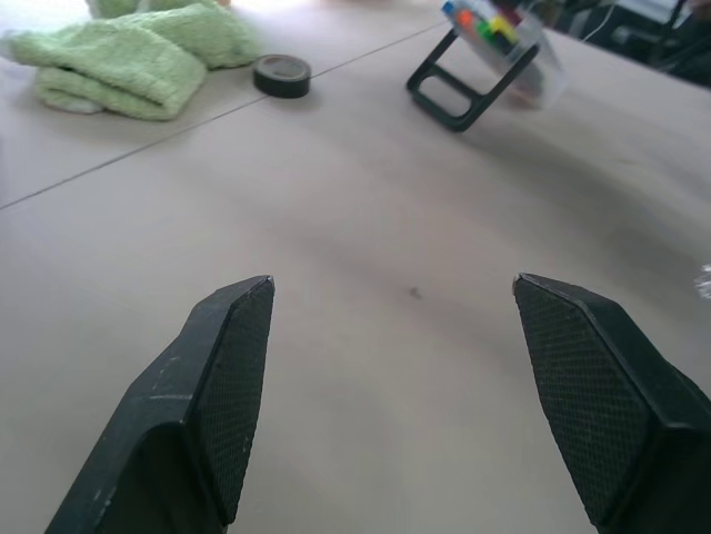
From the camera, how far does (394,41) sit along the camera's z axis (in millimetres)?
495

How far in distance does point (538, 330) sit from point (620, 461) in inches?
1.25

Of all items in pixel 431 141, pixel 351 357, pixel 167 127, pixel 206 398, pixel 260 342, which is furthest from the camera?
pixel 431 141

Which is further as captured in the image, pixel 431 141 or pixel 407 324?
pixel 431 141

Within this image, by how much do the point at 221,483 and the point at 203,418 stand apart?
0.012m

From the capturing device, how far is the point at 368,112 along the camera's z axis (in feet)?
1.237

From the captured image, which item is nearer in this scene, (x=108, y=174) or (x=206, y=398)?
(x=206, y=398)

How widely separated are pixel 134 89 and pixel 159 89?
16mm

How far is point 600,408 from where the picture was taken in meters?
0.068

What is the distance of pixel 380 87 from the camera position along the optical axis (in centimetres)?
41.3

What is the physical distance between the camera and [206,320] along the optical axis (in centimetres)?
7.4

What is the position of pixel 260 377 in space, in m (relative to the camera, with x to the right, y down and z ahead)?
(-0.019, 0.022, 0.087)

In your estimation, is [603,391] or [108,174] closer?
[603,391]

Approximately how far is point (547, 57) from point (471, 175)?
15.2cm

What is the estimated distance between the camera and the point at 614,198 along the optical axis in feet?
1.152

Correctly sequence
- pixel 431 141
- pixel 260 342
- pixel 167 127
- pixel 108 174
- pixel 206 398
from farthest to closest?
pixel 431 141 → pixel 167 127 → pixel 108 174 → pixel 260 342 → pixel 206 398

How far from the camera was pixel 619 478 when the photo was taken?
64 millimetres

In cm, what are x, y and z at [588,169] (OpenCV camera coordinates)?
(20.0, -8.5, 37.5)

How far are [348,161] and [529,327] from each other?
9.72 inches

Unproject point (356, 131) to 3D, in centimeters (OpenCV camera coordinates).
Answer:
(0.0, -10.9, 35.2)

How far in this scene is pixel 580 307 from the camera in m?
0.077

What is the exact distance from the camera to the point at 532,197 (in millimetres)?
332

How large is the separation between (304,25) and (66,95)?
279mm
